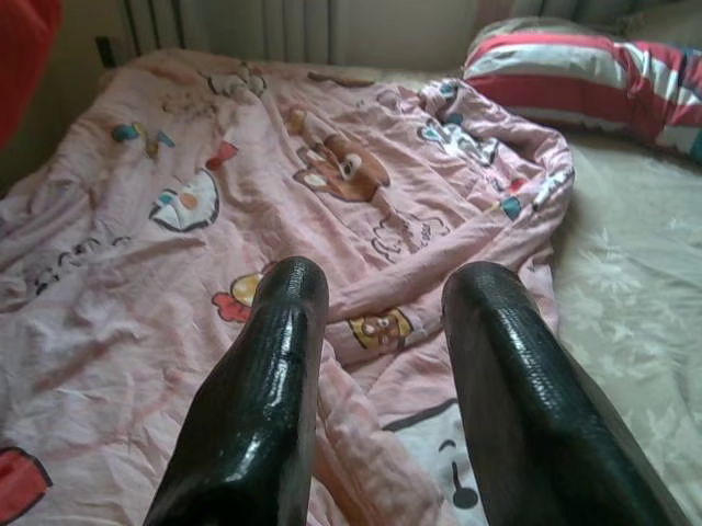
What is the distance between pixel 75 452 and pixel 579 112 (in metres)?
1.081

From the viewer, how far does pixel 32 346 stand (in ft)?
1.355

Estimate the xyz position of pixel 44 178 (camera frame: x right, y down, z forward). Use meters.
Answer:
(-0.448, -0.121, 0.634)

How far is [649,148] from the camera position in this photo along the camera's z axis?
0.982m

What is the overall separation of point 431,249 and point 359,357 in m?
0.191

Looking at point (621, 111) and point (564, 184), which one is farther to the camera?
point (621, 111)

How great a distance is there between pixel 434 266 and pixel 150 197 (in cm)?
41.7

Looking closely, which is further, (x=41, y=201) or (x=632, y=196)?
(x=632, y=196)

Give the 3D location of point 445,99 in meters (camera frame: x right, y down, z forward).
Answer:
(0.204, -0.362, 0.978)

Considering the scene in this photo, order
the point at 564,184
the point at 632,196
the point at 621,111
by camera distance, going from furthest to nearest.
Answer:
1. the point at 621,111
2. the point at 632,196
3. the point at 564,184

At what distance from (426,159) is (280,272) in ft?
2.557

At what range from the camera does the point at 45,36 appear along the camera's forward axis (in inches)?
18.17

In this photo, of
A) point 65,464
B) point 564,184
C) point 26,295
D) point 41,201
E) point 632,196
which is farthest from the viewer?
point 632,196

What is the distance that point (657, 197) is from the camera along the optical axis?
828 millimetres

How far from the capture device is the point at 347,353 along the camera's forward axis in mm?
455

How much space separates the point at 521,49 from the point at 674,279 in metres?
0.608

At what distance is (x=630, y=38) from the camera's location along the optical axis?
115.9 cm

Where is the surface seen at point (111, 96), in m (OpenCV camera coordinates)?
(-0.449, -0.305, 0.811)

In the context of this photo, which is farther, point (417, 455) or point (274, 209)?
point (274, 209)

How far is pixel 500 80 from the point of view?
3.249 feet

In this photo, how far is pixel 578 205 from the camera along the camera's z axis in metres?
0.795

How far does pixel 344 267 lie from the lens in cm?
57.9

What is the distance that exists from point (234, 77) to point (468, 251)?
74.6 cm
